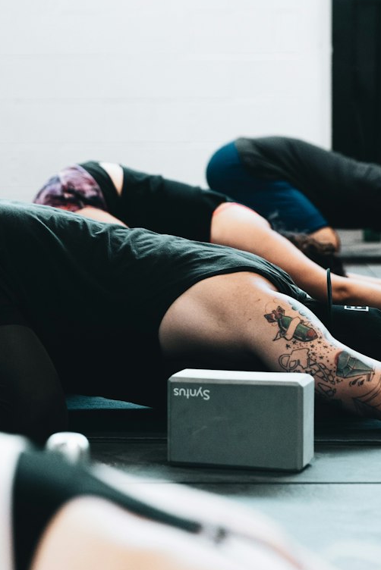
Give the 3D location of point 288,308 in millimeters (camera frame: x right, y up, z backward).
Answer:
(204, -49, -2485)

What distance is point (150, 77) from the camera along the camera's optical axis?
702 centimetres

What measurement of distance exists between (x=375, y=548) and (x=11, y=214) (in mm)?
1103

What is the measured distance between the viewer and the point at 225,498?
85.2 inches

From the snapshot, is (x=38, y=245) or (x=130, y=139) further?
(x=130, y=139)

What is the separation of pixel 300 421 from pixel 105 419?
65cm

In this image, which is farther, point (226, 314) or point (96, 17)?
point (96, 17)

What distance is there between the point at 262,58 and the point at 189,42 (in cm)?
43

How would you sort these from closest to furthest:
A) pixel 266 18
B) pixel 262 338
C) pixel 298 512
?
pixel 298 512 < pixel 262 338 < pixel 266 18

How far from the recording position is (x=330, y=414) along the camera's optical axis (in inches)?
110

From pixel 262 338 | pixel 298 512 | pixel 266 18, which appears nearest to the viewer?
pixel 298 512

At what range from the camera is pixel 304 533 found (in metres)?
1.97

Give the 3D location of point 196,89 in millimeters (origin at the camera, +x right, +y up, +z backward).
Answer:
(32, 1136, -7022)

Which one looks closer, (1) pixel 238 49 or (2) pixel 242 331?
(2) pixel 242 331

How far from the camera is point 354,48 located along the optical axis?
7043mm

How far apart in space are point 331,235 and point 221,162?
521 millimetres

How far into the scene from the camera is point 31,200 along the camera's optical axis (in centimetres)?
698

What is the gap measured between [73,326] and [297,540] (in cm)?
78

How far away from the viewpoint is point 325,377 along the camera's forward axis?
2549mm

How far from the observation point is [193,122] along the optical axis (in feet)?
23.0

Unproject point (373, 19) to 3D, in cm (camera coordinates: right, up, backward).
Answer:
(106, 154, -705)

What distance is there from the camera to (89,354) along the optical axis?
2555 millimetres

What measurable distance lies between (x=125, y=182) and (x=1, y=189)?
3863mm
